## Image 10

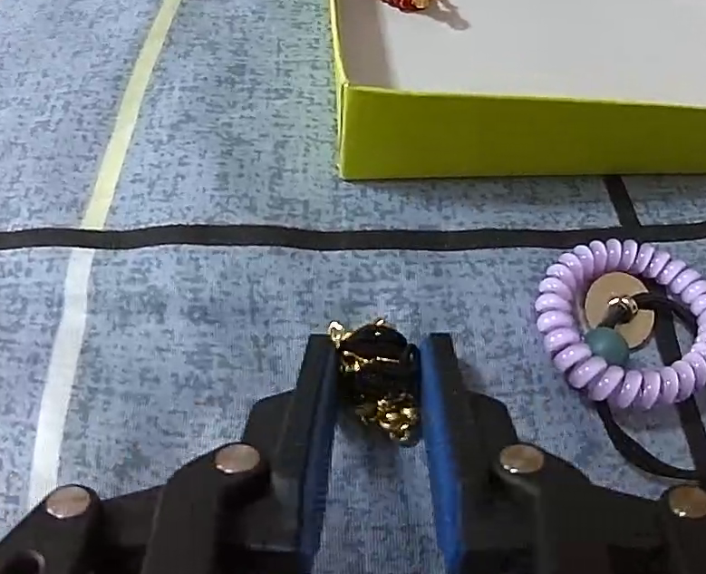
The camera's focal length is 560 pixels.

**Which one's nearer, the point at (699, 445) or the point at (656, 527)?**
The point at (656, 527), by the look of it.

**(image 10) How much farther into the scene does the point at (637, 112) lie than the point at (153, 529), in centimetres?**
I'd say 6.7 cm.

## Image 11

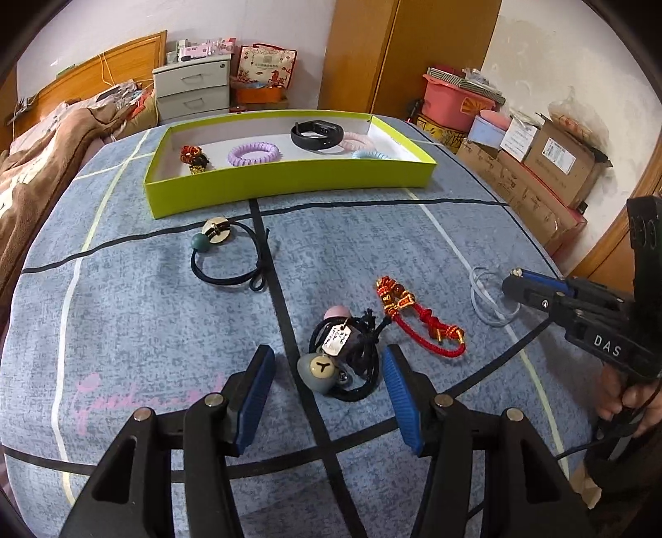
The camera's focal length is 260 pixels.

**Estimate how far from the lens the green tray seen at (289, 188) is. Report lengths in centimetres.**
I'd say 19.9 cm.

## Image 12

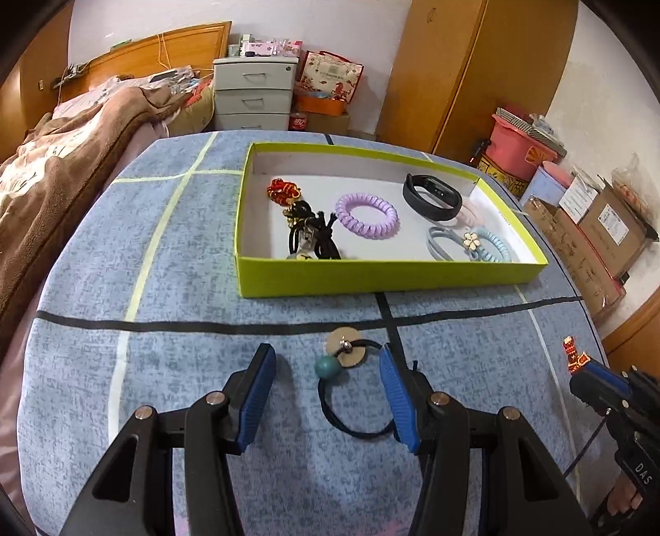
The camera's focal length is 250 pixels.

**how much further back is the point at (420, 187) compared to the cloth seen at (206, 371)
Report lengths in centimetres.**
Depth difference is 15.3 cm.

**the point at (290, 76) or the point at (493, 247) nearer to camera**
The point at (493, 247) is in front.

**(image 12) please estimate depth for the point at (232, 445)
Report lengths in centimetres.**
Depth: 6.0 cm.

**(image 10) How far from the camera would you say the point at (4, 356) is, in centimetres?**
Roughly 12.2 cm.

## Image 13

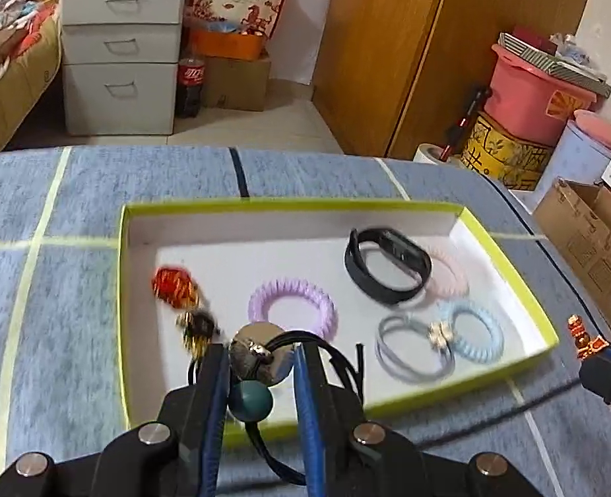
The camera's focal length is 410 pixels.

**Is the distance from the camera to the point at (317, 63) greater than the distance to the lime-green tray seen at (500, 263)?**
Yes.

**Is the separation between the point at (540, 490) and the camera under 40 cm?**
Yes.

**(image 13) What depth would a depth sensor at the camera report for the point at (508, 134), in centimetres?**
I'd say 99.2 cm.

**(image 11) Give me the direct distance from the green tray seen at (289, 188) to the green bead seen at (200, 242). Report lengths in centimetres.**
It comes to 8.8 cm.

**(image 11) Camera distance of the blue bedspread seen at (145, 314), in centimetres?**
Approximately 12.2 cm.

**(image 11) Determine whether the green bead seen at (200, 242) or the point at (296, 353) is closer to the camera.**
I'd say the point at (296, 353).

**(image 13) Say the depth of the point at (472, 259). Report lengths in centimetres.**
The camera is 33.0 cm from the point at (472, 259).

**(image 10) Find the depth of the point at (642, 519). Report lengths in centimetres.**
The point at (642, 519) sits about 6.9 cm away.

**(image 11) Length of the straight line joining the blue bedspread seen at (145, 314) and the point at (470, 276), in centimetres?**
Approximately 23.3 cm.

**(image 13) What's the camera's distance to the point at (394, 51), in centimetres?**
The point at (394, 51) sits about 107.3 cm away.

